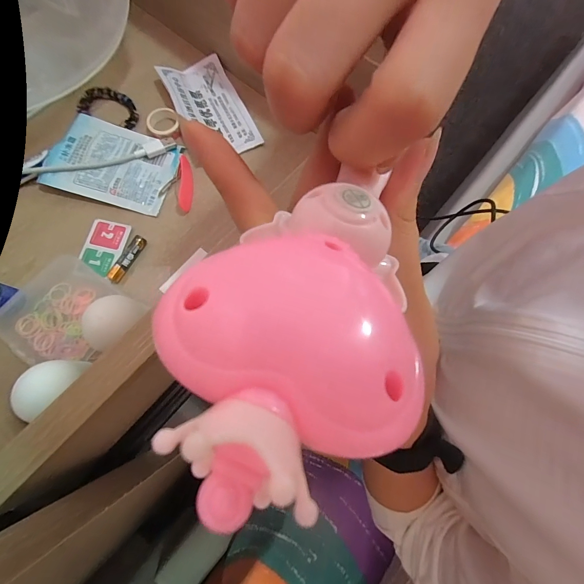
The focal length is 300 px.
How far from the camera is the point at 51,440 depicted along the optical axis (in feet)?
0.454

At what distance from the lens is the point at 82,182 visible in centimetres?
26.7

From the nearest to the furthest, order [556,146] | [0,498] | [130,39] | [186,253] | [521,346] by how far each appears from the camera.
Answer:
[0,498] < [521,346] < [186,253] < [130,39] < [556,146]

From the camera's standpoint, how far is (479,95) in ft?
3.511

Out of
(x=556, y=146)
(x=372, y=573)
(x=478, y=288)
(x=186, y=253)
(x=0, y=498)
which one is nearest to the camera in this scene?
(x=0, y=498)

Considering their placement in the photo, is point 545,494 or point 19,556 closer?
point 19,556

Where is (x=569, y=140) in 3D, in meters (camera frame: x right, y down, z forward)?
(0.513, -0.279, 0.560)

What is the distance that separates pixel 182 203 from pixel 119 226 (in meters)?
0.058

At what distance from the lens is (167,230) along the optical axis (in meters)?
0.270

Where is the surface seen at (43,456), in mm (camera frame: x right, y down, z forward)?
(-112, 74, 136)

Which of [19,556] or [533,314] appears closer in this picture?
[19,556]

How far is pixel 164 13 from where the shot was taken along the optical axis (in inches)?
12.67

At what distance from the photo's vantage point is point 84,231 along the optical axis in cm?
26.5

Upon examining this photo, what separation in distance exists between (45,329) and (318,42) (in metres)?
0.271

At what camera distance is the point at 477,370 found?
0.606 feet

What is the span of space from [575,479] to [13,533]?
23.1 centimetres

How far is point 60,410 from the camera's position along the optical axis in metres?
0.143

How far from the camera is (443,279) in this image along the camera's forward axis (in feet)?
0.869

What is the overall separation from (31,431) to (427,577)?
0.258 m

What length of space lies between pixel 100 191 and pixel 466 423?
331 millimetres

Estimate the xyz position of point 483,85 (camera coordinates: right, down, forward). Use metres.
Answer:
(0.667, -0.720, 1.058)

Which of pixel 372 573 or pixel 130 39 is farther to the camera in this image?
pixel 372 573

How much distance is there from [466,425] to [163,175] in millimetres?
308
